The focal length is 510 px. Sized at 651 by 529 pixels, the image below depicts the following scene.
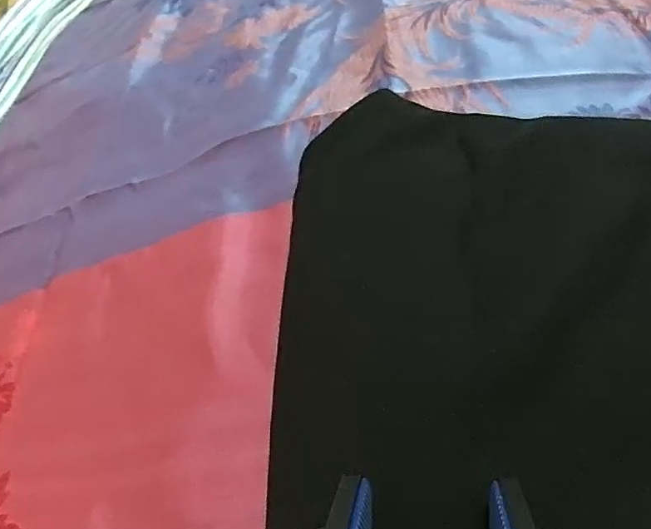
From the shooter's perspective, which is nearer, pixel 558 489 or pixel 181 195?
pixel 558 489

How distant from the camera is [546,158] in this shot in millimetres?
173

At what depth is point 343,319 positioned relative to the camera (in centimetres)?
15.9

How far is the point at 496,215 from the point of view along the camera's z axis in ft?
0.537

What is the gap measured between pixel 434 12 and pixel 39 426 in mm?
389

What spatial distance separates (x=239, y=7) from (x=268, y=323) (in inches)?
15.35

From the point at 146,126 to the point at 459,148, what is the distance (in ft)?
0.901

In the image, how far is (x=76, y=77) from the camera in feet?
1.632

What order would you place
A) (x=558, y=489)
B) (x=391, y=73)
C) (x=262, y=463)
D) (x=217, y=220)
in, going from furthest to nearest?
1. (x=391, y=73)
2. (x=217, y=220)
3. (x=262, y=463)
4. (x=558, y=489)

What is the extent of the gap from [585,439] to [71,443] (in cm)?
22.3

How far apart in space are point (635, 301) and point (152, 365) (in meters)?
0.204

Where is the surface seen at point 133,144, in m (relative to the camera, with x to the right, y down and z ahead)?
(-0.148, -0.095, 0.366)

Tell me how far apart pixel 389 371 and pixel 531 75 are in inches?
9.45

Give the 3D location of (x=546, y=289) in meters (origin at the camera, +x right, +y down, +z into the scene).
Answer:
(0.064, 0.006, 0.140)

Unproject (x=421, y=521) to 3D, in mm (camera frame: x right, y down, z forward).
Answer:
(22, 63, 112)

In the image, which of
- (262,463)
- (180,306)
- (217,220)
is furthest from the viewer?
(217,220)

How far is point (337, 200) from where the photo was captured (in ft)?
0.646

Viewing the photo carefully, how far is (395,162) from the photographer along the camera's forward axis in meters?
0.196

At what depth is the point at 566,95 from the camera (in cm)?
27.2

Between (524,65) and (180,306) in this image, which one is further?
(524,65)

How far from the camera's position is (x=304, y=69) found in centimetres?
36.0

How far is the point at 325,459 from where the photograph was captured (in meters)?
0.132

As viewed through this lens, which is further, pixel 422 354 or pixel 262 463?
pixel 262 463
